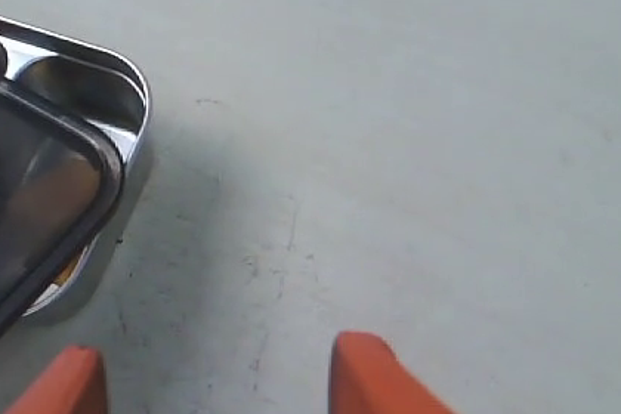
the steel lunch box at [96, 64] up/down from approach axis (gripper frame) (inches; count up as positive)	0.2
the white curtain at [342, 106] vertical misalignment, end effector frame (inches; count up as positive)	not in this picture
